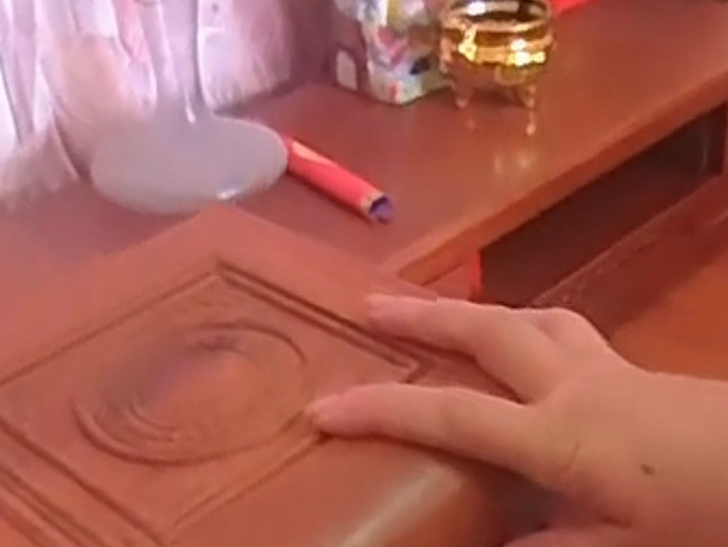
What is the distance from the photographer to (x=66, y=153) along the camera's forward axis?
57.88 inches

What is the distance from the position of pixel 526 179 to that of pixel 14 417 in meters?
1.195

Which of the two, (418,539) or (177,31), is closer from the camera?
(418,539)

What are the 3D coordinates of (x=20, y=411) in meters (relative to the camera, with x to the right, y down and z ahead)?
(-0.109, 0.044, 0.394)

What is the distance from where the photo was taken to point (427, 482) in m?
0.363

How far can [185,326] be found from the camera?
1.417ft

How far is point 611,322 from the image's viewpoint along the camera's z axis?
1.643 meters

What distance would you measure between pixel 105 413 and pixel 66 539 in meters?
0.056

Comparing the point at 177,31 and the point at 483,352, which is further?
the point at 177,31

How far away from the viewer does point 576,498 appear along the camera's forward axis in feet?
1.162

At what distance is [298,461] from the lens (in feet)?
1.194

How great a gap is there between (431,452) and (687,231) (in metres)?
1.493

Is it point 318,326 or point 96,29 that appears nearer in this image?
point 318,326

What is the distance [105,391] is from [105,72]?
1145 mm

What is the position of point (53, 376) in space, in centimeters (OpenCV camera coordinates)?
(-10.2, 3.4, 40.6)

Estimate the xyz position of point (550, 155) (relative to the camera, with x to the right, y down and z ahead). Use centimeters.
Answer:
(23.6, -14.9, 153.5)

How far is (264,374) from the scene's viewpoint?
0.406m

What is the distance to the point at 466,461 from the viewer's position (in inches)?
14.38

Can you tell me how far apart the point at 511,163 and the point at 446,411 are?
3.896 feet

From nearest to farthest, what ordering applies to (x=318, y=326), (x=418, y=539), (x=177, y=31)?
(x=418, y=539)
(x=318, y=326)
(x=177, y=31)

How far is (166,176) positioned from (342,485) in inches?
39.15

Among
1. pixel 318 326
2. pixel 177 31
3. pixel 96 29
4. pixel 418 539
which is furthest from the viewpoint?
pixel 96 29

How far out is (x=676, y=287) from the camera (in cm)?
169.1
